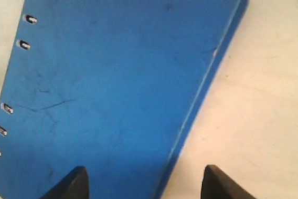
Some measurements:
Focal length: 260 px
**Question:** Determine if the end effector, advanced 10 cm along its pointing direction, would still be short of the binder at (x=108, y=94). Write 1 for yes and 0 for no.
**Answer:** 0

**Question:** how much do we translate the arm in the plane normal to the approach direction to target the binder at (x=108, y=94)
Measure in centimeters.
**Answer:** 2.1 cm left; 3.0 cm up

